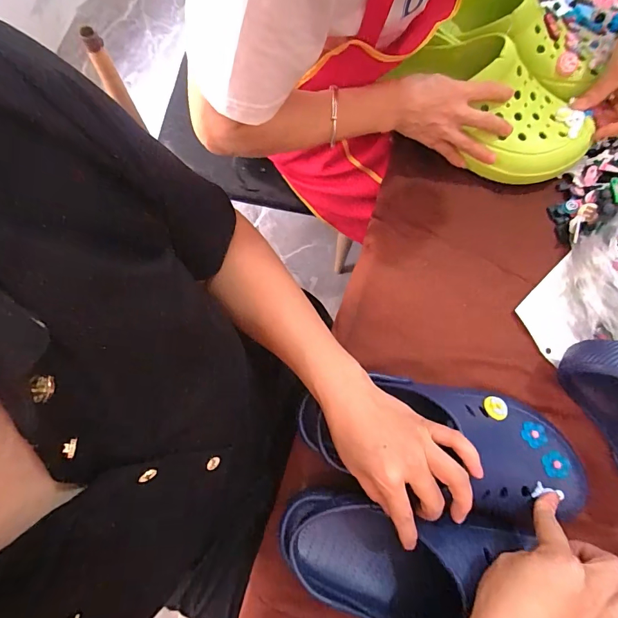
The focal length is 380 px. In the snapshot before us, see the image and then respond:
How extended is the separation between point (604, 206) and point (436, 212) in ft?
0.63

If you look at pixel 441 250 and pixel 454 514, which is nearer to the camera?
pixel 454 514

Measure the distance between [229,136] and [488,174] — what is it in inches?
12.70

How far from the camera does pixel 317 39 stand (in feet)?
1.04

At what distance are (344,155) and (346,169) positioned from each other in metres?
0.02

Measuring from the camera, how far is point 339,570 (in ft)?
1.23

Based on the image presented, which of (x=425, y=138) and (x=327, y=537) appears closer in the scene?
(x=327, y=537)

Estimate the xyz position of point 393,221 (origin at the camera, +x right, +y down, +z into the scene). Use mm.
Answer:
(108, -112, 483)

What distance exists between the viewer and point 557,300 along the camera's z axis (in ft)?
1.50

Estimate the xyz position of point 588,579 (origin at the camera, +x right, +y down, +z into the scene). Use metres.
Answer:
(0.207, 0.200, 0.279)

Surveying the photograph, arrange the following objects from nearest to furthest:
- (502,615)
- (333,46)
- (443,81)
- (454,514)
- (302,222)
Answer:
(502,615) < (454,514) < (333,46) < (443,81) < (302,222)

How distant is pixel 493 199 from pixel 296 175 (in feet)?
0.98

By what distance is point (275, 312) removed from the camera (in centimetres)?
37.9

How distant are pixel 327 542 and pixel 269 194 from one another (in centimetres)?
58.3

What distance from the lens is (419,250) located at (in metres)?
0.47

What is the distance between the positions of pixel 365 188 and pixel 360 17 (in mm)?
276

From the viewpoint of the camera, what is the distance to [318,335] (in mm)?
374

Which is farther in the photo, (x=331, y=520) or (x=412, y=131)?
(x=412, y=131)

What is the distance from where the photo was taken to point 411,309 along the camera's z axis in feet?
1.50

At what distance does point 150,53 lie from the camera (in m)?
1.43

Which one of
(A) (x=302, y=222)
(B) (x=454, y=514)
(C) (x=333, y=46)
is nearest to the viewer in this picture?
(B) (x=454, y=514)

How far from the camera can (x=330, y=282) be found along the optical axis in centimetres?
111.8

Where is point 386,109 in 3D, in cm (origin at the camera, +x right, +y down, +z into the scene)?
(8.7, -22.4, 42.3)
